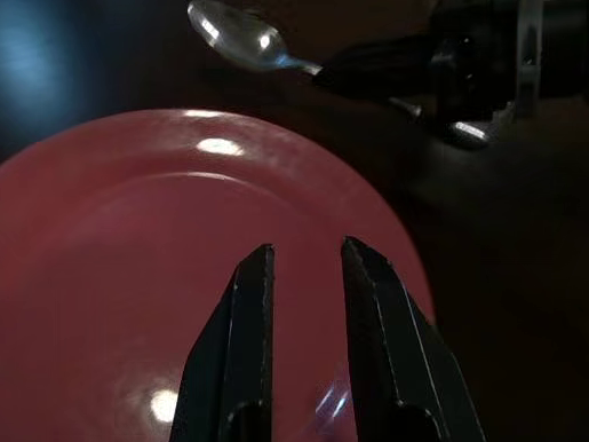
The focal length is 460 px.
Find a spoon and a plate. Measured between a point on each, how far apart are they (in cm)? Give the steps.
Spoon: pixel (241, 37), depth ≈ 29.1 cm
Plate: pixel (58, 297), depth ≈ 20.3 cm
Gap across the image ≈ 16.4 cm
Depth gap = 29.1 - 20.3 = 8.8 cm
Straight-line distance = sqrt(gap across the image^2 + depth gap^2) = sqrt(16.4^2 + 8.8^2) = 18.6 cm
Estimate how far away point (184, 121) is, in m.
0.258
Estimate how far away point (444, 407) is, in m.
0.064
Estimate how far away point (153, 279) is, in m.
0.212
